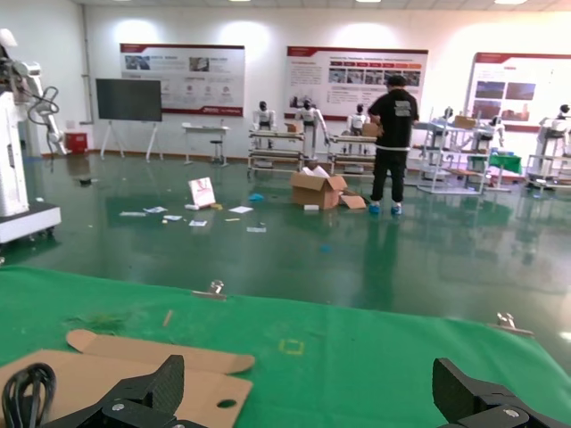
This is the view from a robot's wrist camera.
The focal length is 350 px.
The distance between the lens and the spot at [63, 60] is 699.0 cm.
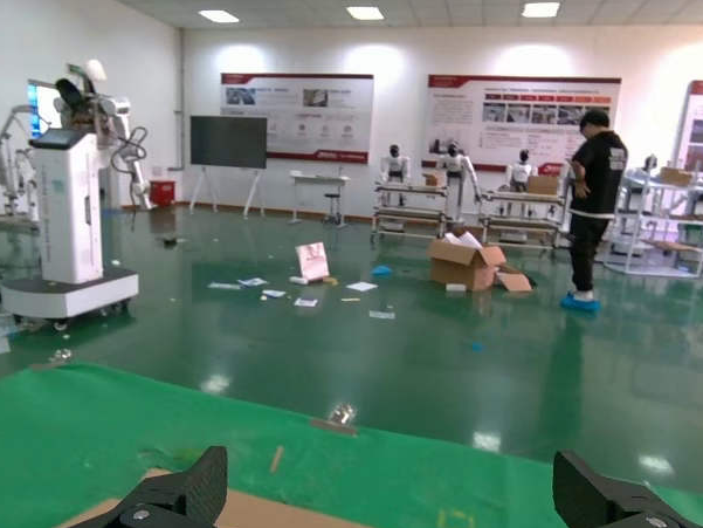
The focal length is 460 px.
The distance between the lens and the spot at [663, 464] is 204.2 cm.
